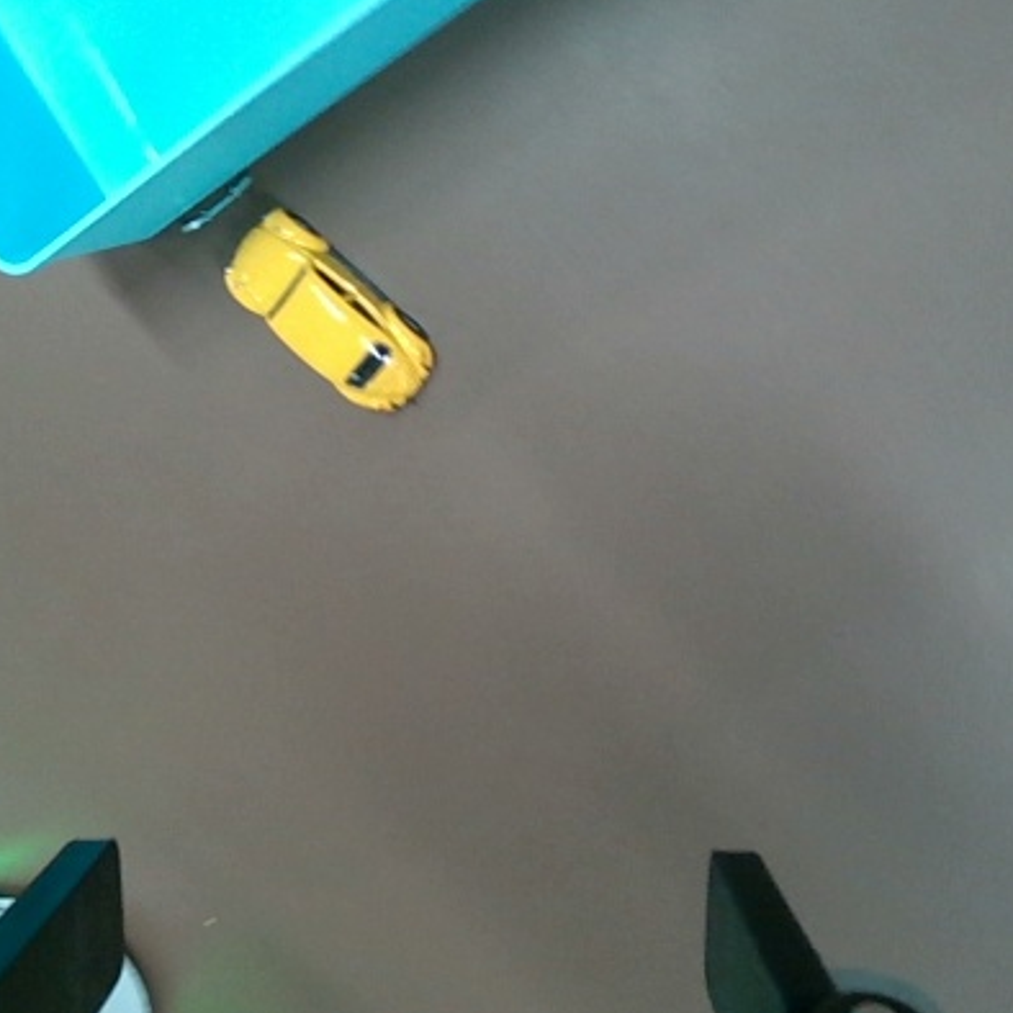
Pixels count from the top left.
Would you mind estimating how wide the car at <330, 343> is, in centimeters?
4.5 centimeters
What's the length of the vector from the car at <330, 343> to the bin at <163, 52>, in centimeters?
16.1 centimeters
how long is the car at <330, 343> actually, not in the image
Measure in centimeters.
10.9 centimeters
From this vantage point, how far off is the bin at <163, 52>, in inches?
18.3 inches
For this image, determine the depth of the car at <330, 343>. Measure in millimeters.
452 millimeters
